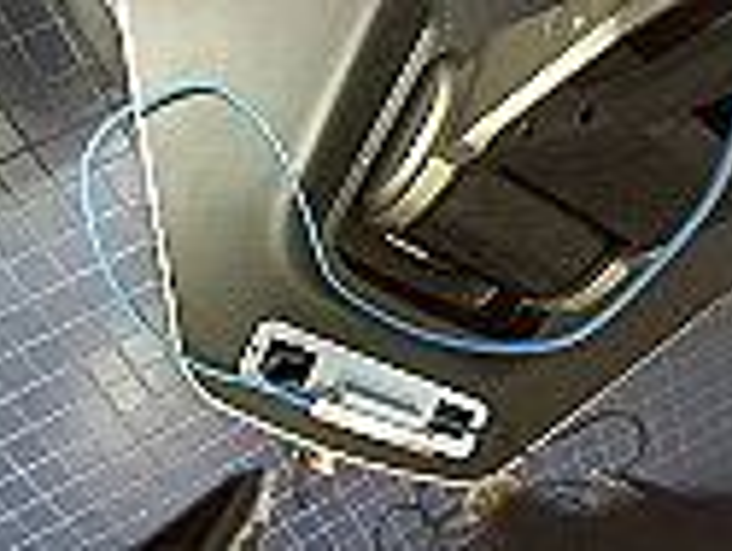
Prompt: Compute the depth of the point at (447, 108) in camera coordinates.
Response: roughly 32.0 centimetres

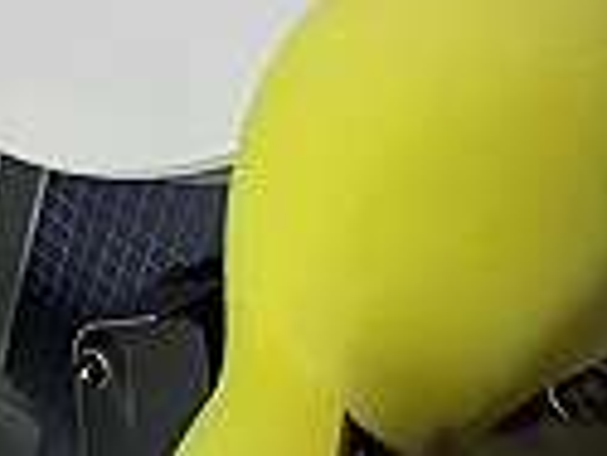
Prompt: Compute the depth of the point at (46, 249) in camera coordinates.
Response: roughly 99.3 centimetres

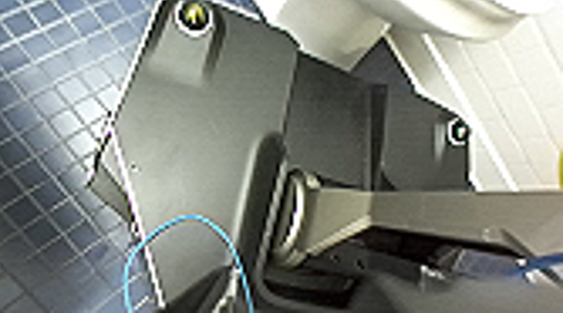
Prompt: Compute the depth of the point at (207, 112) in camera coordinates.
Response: roughly 43.9 centimetres

